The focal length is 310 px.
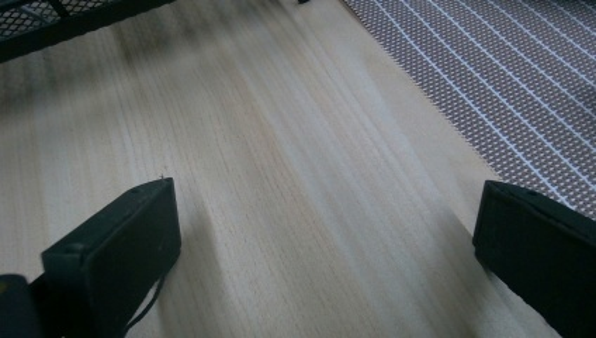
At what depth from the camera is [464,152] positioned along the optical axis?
11.1 centimetres

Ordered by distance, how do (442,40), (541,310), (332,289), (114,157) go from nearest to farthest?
(541,310) < (332,289) < (114,157) < (442,40)

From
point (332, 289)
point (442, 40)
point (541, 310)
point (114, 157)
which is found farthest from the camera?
point (442, 40)

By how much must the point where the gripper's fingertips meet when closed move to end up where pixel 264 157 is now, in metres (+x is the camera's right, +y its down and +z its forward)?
(-0.021, -0.011, 0.000)

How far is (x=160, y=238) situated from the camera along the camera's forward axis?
76 millimetres

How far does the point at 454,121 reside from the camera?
0.117 metres

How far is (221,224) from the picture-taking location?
102 millimetres

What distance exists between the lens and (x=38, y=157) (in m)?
0.116

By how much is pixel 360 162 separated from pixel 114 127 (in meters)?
0.097

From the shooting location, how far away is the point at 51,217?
0.345 ft

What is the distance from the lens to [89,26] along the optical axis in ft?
0.440

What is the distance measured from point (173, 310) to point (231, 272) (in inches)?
0.78

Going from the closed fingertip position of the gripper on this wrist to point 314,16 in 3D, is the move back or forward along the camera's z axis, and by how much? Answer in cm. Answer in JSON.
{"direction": "forward", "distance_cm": 3.3}

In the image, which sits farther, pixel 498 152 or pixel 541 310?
pixel 498 152

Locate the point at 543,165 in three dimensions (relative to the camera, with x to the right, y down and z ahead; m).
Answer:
(0.087, -0.001, 0.108)

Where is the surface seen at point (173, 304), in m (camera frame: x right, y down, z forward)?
(-0.037, 0.041, 0.092)

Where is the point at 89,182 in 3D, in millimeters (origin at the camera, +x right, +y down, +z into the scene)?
(-76, 5, 111)

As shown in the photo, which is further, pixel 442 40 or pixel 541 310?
pixel 442 40

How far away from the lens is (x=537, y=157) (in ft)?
0.358

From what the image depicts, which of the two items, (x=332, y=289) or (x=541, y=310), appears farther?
(x=332, y=289)

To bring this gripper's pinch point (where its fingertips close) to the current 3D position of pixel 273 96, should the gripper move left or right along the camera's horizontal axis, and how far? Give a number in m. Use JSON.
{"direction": "left", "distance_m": 0.019}

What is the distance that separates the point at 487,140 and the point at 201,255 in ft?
0.358

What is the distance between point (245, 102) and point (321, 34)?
0.163 feet

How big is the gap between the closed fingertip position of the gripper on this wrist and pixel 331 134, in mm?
20

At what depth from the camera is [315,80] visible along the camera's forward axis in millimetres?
128

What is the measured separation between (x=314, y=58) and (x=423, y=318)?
10.6 cm

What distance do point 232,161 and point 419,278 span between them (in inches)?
2.89
